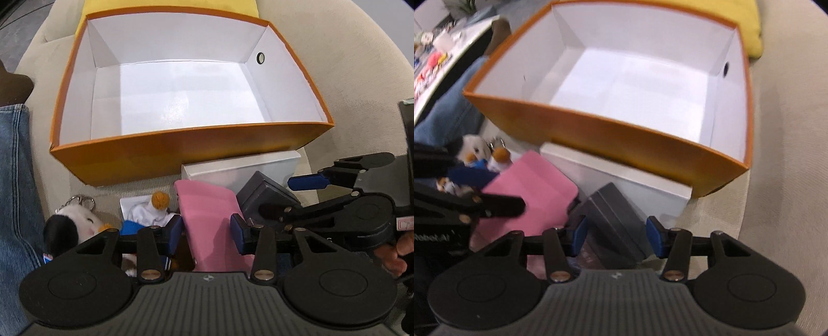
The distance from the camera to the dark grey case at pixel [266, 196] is 19.2cm.
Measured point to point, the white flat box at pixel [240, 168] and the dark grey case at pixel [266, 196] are 4.0cm apart.
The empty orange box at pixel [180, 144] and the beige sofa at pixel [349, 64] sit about 31.7cm from each other.
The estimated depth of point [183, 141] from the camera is 15.0cm.
